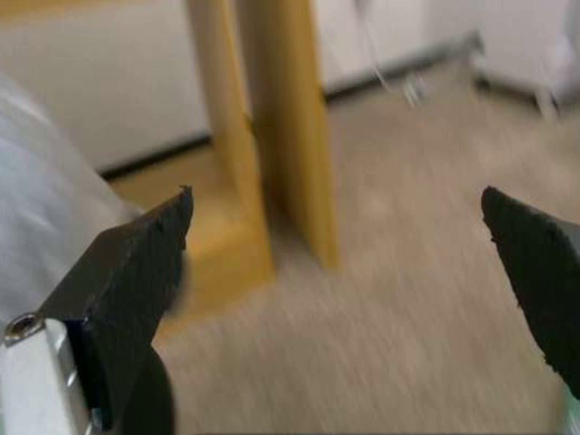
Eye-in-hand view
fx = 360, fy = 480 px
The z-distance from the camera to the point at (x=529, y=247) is 9.7 cm.
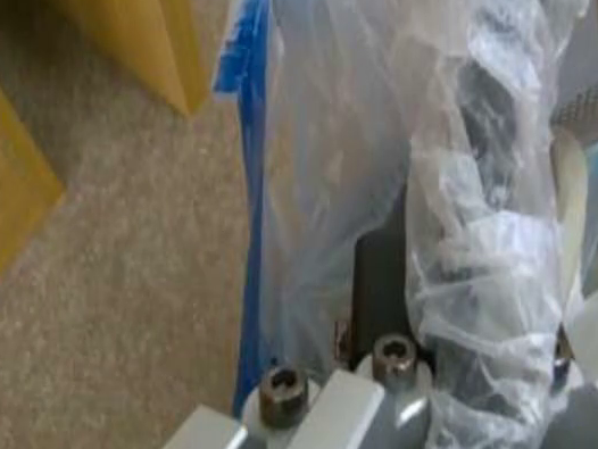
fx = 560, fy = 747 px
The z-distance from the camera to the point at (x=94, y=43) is 49.8 cm.
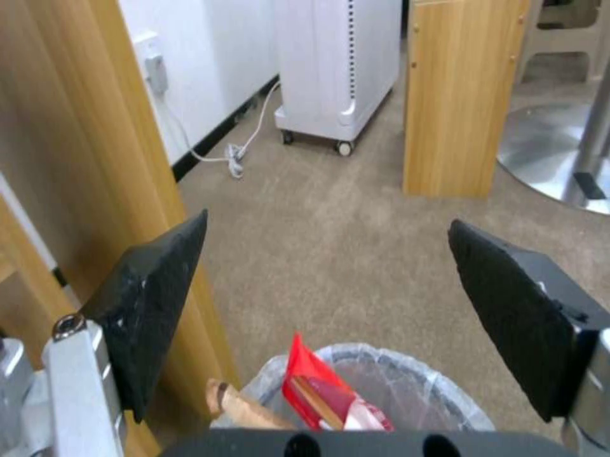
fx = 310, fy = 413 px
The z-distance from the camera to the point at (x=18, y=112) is 38.5 cm.
